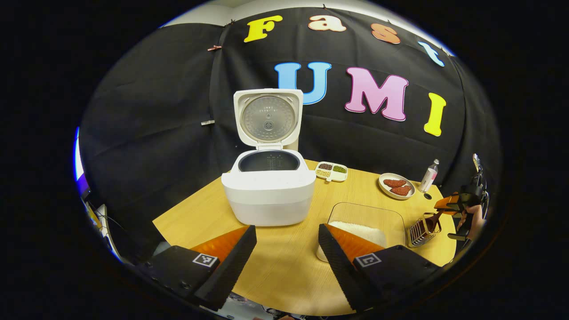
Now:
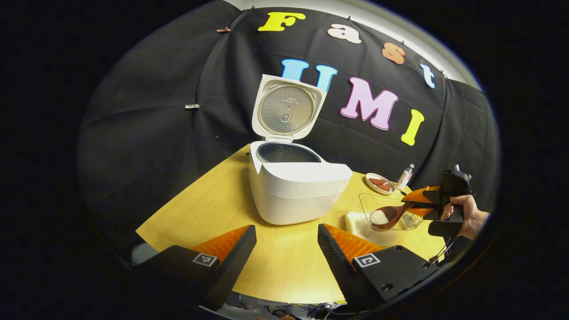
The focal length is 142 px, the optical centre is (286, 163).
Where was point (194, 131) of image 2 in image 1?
[214, 143]
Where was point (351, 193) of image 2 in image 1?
[353, 198]
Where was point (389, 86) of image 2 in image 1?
[394, 70]
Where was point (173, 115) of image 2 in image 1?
[192, 133]
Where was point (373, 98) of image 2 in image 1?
[379, 86]
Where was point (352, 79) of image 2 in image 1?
[349, 70]
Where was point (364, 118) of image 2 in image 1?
[374, 110]
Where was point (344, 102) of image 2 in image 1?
[347, 96]
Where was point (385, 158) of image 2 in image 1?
[406, 154]
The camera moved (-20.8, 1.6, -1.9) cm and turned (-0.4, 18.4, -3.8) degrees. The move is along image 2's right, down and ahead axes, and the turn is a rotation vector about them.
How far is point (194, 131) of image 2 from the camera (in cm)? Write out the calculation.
Match in image 1: (214, 143)
Lens distortion: too large to triangulate
Depth by eye ~ 77.9 cm
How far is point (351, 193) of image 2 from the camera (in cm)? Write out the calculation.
Match in image 1: (353, 198)
Lens distortion: too large to triangulate
Depth by eye ~ 57.5 cm
